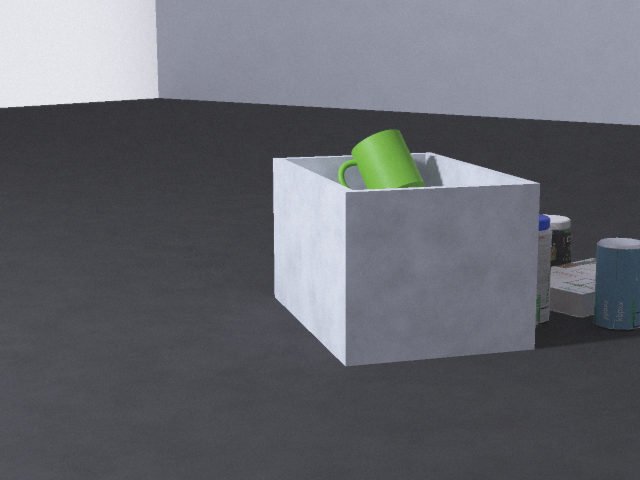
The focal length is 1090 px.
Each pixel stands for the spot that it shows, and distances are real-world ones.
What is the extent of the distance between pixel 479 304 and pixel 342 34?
4607 mm

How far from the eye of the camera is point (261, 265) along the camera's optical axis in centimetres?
196.1

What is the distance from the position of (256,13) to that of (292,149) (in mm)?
2582

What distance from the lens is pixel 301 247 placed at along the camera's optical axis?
5.081 feet

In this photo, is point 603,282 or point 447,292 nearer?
point 447,292

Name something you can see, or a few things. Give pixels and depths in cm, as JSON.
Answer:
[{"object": "mug", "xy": [383, 162], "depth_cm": 162.7}]

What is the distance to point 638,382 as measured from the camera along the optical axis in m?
1.30

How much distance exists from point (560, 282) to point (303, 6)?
4577mm

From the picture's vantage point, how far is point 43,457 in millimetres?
1080

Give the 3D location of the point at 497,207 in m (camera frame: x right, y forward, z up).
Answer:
(0.225, 1.387, 0.041)

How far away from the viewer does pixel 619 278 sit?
4.935 ft

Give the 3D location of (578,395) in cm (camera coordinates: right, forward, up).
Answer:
(29.7, 125.6, -17.9)

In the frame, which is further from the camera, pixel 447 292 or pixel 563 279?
pixel 563 279

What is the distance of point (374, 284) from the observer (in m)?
1.36

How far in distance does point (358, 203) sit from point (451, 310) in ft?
0.62

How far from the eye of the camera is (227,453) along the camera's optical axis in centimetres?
108.8

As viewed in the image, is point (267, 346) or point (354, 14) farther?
point (354, 14)

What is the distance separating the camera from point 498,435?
113.3 cm
